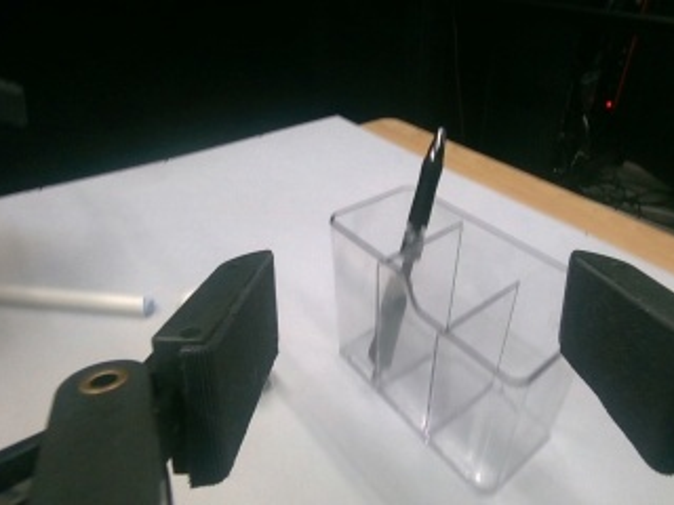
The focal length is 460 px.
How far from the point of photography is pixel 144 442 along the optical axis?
53 mm

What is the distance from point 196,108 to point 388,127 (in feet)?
1.37

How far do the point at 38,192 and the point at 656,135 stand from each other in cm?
199.1

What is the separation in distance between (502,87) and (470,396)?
1.62 m

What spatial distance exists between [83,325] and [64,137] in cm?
54.6

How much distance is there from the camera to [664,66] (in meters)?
1.62

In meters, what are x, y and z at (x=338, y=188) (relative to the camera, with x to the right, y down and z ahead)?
(0.002, -0.069, 0.494)

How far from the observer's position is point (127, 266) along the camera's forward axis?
1.275ft

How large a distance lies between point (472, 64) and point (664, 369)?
63.91 inches

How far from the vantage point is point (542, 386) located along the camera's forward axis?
18.1 centimetres

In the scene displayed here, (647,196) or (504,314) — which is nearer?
(504,314)

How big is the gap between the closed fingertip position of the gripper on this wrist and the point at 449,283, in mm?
160

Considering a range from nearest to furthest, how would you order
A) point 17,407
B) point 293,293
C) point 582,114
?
point 17,407
point 293,293
point 582,114

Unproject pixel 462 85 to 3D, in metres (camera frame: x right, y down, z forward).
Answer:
(0.419, -0.559, 1.498)

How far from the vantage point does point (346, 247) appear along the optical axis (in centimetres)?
23.6

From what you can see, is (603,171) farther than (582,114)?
Yes

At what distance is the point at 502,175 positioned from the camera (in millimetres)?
549

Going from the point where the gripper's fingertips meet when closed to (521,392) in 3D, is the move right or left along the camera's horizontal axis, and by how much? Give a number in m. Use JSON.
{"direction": "right", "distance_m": 0.054}

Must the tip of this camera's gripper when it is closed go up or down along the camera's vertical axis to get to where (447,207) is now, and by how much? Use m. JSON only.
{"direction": "up", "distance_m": 0.032}

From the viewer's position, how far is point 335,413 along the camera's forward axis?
0.866 feet

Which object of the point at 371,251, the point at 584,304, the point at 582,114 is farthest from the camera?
the point at 582,114

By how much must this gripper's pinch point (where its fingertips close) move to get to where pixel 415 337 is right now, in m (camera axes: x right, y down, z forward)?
(0.020, 0.033, 0.101)

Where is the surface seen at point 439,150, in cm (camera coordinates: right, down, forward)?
(5.6, -5.6, 24.7)

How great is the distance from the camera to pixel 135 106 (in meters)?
0.83

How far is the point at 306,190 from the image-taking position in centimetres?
49.2

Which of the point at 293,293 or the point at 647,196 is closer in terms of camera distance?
the point at 293,293

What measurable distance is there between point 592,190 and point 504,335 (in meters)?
1.97
